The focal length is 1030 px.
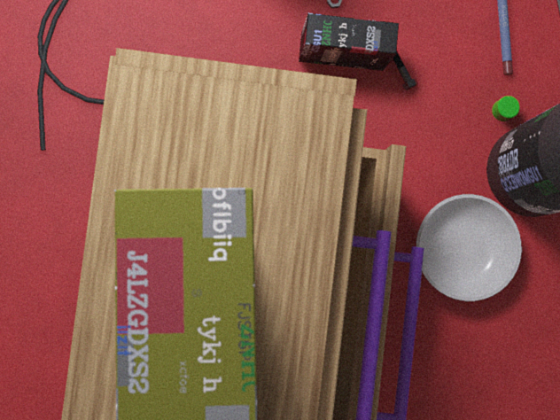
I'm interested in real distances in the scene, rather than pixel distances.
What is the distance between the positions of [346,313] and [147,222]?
47.5cm

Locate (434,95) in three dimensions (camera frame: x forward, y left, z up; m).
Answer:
(0.979, -0.147, 0.109)

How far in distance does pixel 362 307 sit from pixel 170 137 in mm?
254

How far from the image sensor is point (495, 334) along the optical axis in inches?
37.98

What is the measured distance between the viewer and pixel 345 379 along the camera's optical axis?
886 mm

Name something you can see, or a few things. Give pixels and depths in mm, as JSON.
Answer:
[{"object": "cylinder", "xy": [505, 108], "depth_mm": 960}, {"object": "bowl", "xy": [469, 247], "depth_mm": 966}, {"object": "bolt", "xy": [404, 73], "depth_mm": 969}]

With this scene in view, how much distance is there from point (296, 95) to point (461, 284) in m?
0.34

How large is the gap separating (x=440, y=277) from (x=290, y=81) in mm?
334

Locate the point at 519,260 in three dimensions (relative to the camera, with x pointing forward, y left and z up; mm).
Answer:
(944, -220, -47)

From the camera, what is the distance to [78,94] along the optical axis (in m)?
0.95

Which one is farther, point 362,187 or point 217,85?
point 362,187

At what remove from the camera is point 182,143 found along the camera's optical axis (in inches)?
26.93

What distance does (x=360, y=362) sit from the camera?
84.7cm

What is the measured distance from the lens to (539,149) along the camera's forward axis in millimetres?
820

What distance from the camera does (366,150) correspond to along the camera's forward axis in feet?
2.83

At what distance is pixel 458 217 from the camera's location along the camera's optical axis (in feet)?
3.17

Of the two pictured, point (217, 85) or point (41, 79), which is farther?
point (41, 79)
